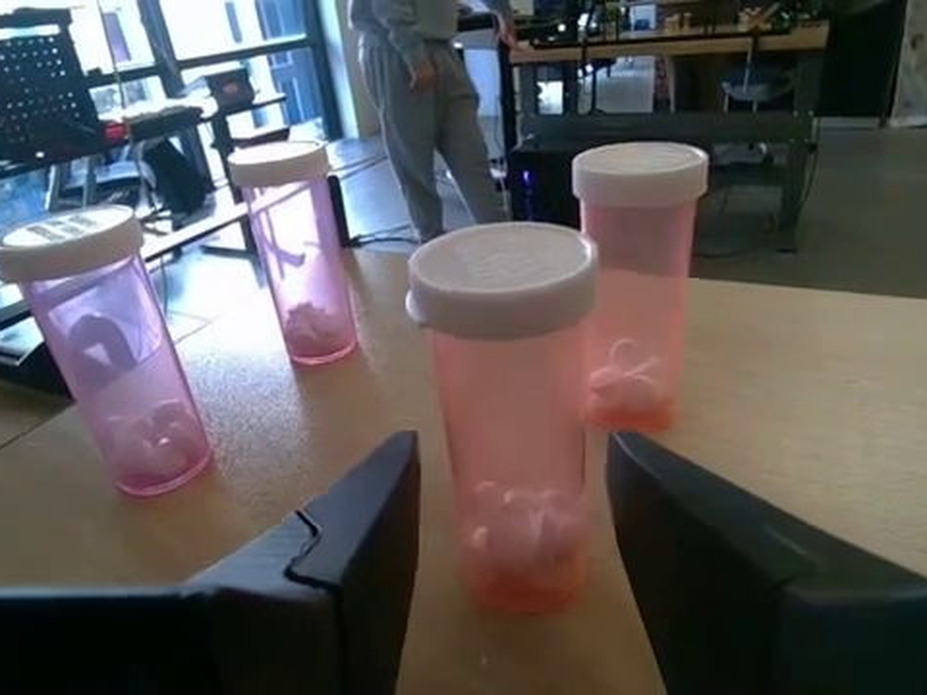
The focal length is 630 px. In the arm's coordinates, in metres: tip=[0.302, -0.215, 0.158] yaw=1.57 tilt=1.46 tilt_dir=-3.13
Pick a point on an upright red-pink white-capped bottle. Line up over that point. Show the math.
Upright red-pink white-capped bottle: at (508, 414)
Going straight down, the gripper lands at: (526, 455)
Error right in the image: about -0.003 m
Error up in the image: about -0.017 m (measured parallel to the ground, though from here the point appears above the landing spot)
Image right, in the arm's axes = (cos(yaw), sin(yaw)) = (cos(1.57), sin(1.57)) = (0.001, 1.000)
Image up, in the arm's axes = (-sin(yaw), cos(yaw)) = (-1.000, 0.001)
Move = error right * image right + error up * image up = -0.003 * (0.001, 1.000) + (-0.017) * (-1.000, 0.001) = (0.017, -0.003) m
Target = tip + move = (0.302, -0.215) + (0.017, -0.003) = (0.319, -0.218) m
Distance to move = sqrt(0.017^2 + (-0.003)^2) = 0.017 m
Lined up before the move (within 0.02 m)? 0.017 < 0.02, so yes
